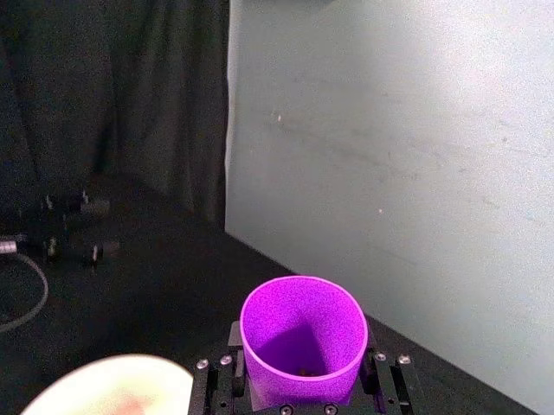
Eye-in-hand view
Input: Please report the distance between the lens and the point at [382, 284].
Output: 0.812 metres
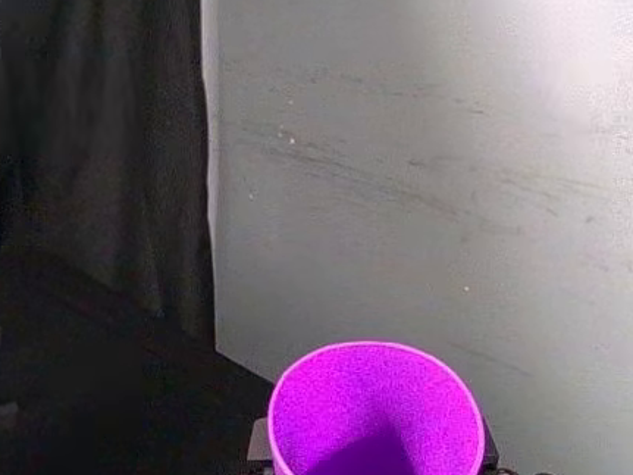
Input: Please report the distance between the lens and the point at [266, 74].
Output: 0.903 metres
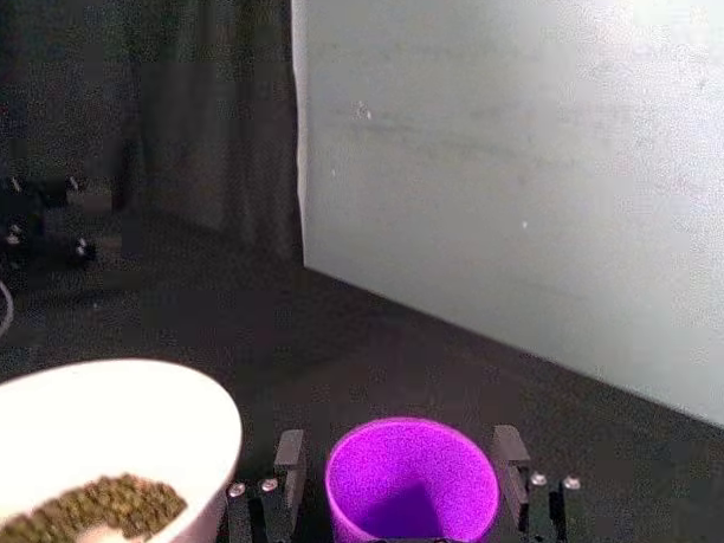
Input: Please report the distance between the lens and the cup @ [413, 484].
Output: 0.205 metres
